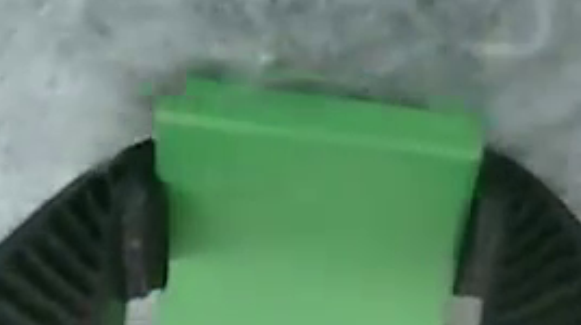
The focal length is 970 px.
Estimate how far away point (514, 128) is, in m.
0.117
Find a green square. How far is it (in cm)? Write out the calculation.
Pixel: (317, 204)
Edges: (169, 208), (456, 248)
Size in pixels = √((456 - 169)² + (248 - 208)²) = 290 px
Real size ≈ 3.4 cm
Distance = focal length · real size / size in pixels = 970 · 3.4 / 290 = 11.4 cm
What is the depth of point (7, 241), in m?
0.101
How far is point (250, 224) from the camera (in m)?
0.114
